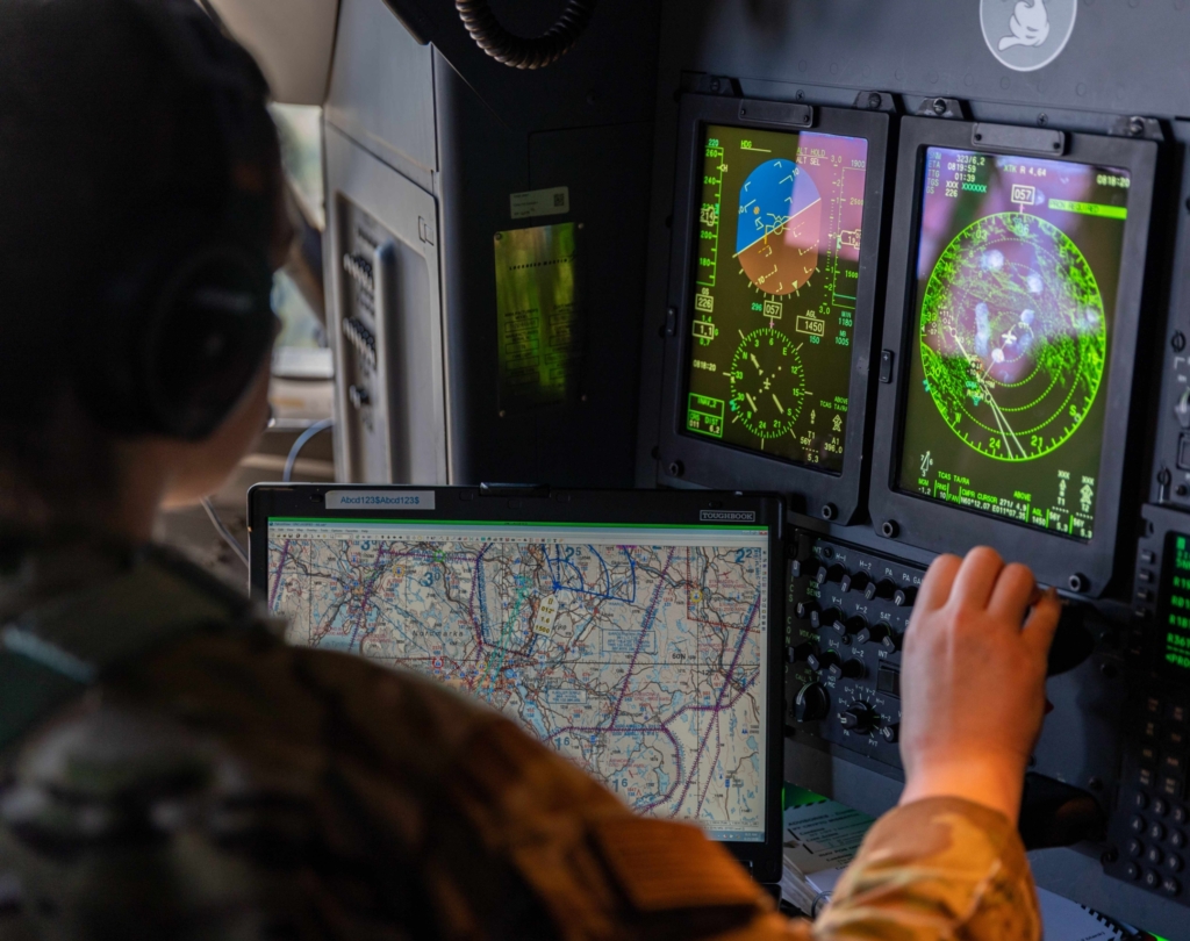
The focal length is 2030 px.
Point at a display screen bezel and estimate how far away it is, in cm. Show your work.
Pixel: (576, 512)
Edge pixels: (257, 485), (781, 655)
Span in the image = √((781 − 257)² + (655 − 485)²) = 551 px
Actual span ≈ 35.1 cm
Depth = focal length × actual span ÷ span in the image = 2030 × 35.1 ÷ 551 = 129.3 cm
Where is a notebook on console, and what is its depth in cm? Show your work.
Pixel: (563, 627)
Edge pixels: (249, 503), (778, 708)
Span in the image = √((778 − 249)² + (708 − 503)²) = 567 px
Actual span ≈ 36.1 cm
Depth = focal length × actual span ÷ span in the image = 2030 × 36.1 ÷ 567 = 129.2 cm
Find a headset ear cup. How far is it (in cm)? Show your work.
Pixel: (206, 342)
Edge pixels: (170, 435), (239, 249)
Span in the image = √((239 − 170)² + (435 − 249)²) = 198 px
Actual span ≈ 8.4 cm
Depth = focal length × actual span ÷ span in the image = 2030 × 8.4 ÷ 198 = 86.1 cm
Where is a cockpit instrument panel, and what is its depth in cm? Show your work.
Pixel: (1011, 343)
Edge pixels: (1004, 553), (1023, 129)
Span in the image = √((1023 − 1004)² + (553 − 129)²) = 424 px
Actual span ≈ 25.4 cm
Depth = focal length × actual span ÷ span in the image = 2030 × 25.4 ÷ 424 = 121.6 cm
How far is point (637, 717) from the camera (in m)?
1.293
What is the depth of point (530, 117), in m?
1.395
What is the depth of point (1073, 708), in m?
1.216
